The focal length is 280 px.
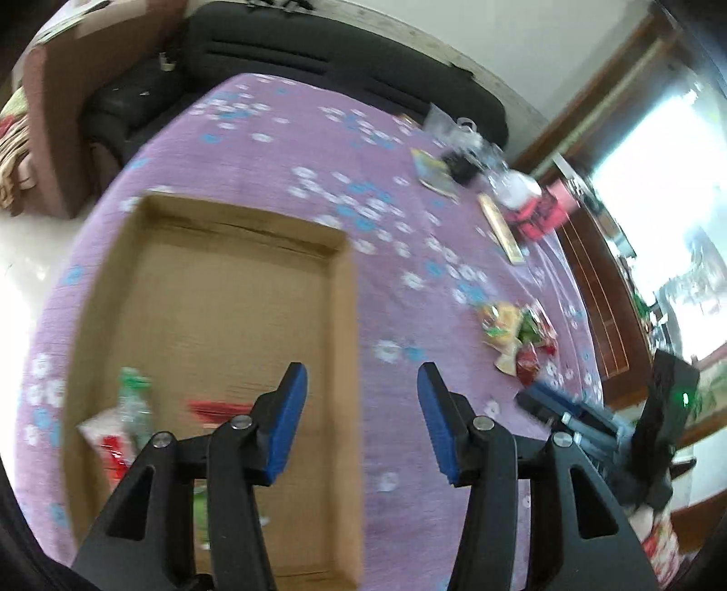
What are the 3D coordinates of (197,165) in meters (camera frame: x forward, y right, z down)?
(0.253, -0.187, -0.154)

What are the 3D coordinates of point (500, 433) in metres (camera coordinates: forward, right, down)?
(0.069, 0.041, 0.039)

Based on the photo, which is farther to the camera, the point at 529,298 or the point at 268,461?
the point at 529,298

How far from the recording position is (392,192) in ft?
1.238

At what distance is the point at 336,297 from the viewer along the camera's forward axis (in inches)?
9.88

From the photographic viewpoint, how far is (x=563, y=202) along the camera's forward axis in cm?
43.7

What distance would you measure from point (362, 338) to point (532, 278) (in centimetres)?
37.7

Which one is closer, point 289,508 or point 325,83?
point 289,508

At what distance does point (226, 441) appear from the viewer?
6.6cm

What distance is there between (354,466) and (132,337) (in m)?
0.191

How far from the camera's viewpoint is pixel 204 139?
27.4 centimetres

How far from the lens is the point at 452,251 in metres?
0.370

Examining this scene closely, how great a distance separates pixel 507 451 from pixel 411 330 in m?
0.220

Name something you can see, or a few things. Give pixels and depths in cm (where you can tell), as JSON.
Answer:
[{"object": "book", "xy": [434, 170], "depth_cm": 46.1}, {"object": "shallow cardboard tray", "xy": [218, 291], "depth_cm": 21.1}, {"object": "flat box", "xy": [500, 227], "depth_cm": 44.9}, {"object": "wooden cabinet", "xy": [600, 282], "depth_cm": 83.0}, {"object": "purple flowered tablecloth", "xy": [281, 150], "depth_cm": 32.7}, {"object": "black sofa", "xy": [318, 50]}]

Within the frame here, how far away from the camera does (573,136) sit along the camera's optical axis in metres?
1.052

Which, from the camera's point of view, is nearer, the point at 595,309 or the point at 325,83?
the point at 595,309

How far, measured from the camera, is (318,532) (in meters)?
0.154
